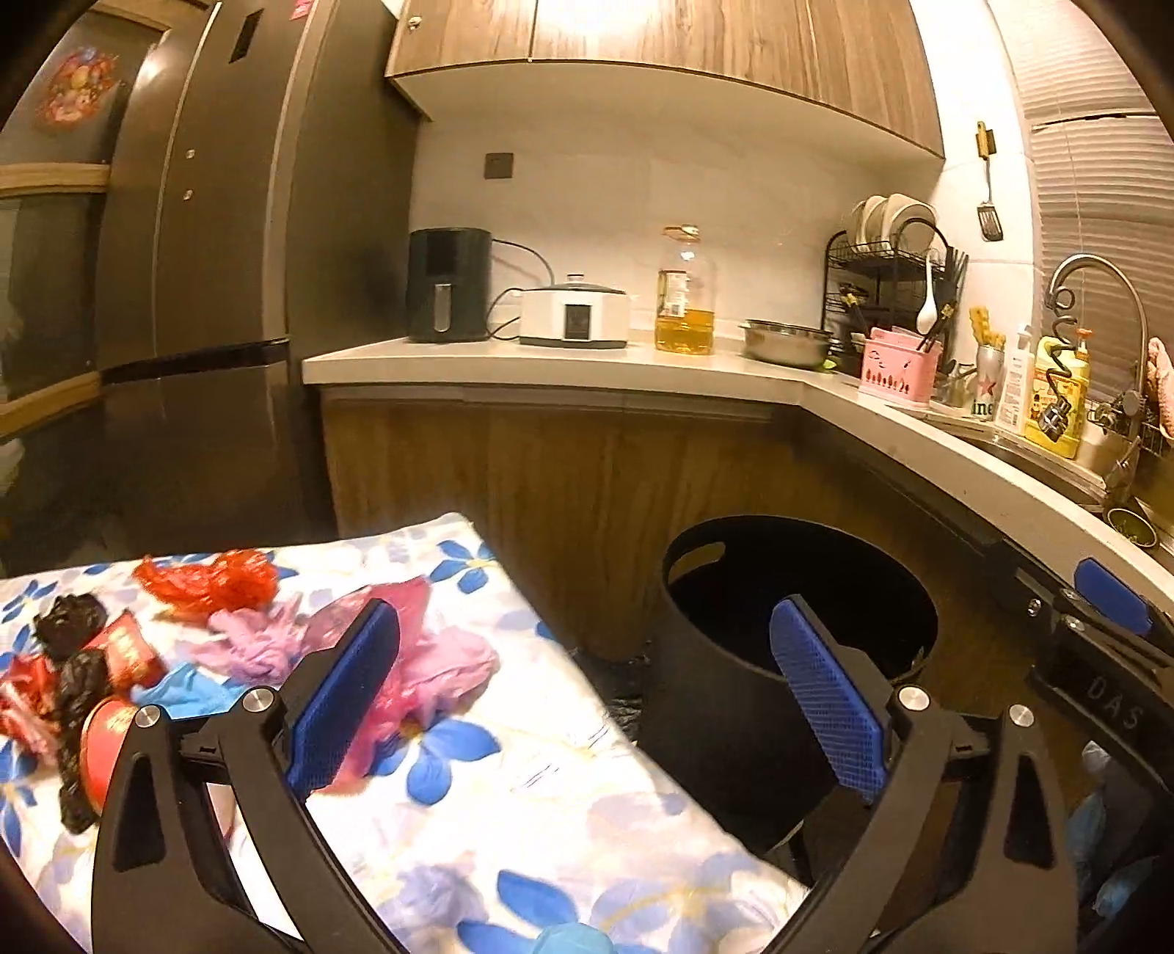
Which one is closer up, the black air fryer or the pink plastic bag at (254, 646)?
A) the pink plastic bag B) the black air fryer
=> A) the pink plastic bag
